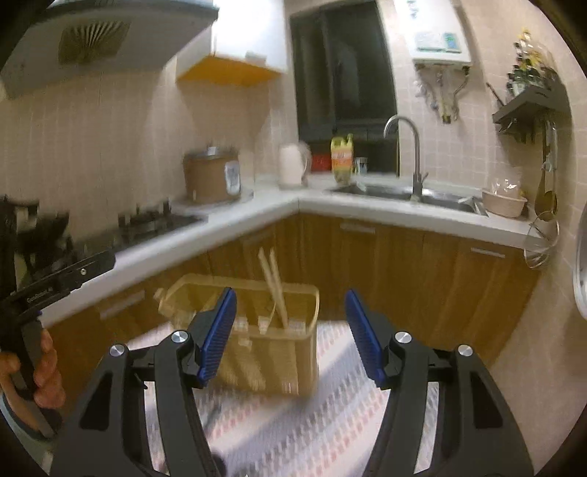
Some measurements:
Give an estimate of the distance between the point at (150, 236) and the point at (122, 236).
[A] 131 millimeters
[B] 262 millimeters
[A] 131 millimeters
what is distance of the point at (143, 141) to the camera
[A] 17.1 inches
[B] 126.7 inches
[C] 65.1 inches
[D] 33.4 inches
[D] 33.4 inches
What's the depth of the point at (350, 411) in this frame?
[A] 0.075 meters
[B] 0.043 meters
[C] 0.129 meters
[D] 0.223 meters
[D] 0.223 meters
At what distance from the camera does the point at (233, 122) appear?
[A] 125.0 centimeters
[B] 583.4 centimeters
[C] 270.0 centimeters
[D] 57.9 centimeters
[A] 125.0 centimeters
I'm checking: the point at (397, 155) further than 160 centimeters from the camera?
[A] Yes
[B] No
[B] No
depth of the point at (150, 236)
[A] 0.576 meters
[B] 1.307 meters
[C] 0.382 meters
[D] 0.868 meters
[A] 0.576 meters
